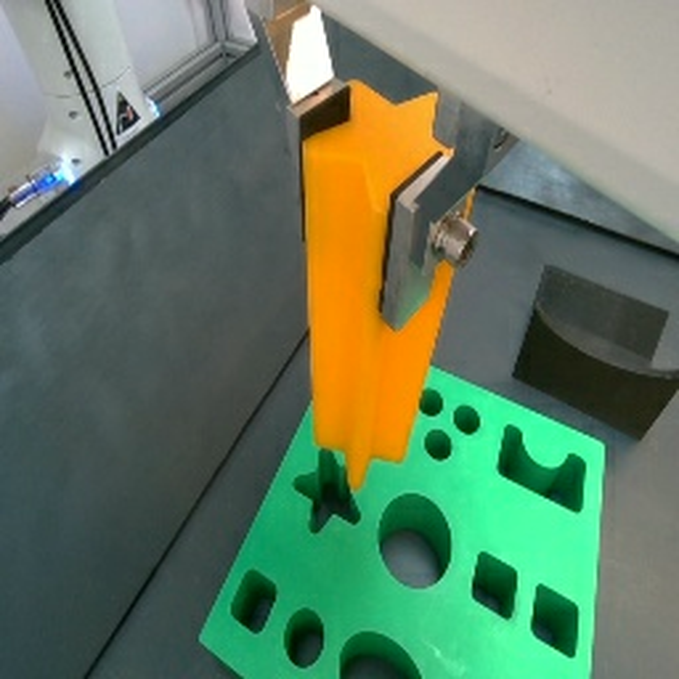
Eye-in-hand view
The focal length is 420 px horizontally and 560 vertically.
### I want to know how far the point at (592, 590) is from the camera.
27.5 centimetres

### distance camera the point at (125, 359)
34.6 centimetres

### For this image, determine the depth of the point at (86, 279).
33.4 centimetres

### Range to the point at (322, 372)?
18.1 centimetres

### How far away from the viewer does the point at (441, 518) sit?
31.1 centimetres

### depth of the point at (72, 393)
31.9 centimetres

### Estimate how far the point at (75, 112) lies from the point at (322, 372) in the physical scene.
48.4 centimetres

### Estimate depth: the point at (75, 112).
49.1 centimetres

